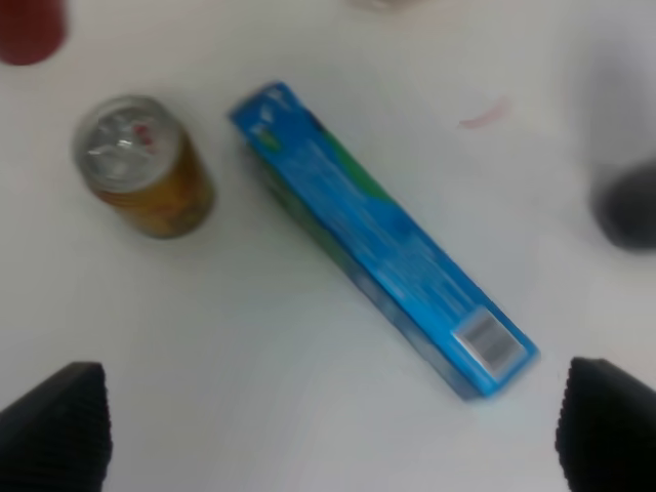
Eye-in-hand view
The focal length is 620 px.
**Question:** Tell me if the red can at (31, 25) is beyond 70 cm from the camera.
**Answer:** no

**Question:** How much distance lies between point (150, 75) and the blue toothpaste box at (379, 236), point to point?
**Answer:** 22.3 cm

**Question:** From the camera, how far is point (432, 80)?
**Answer:** 45.8 cm

**Question:** Determine whether point (413, 470) is positioned at a distance of less than 60 cm from the camera.
**Answer:** yes

**Question:** Please verify whether the lens is less than 30 cm from point (150, 75).
**Answer:** no

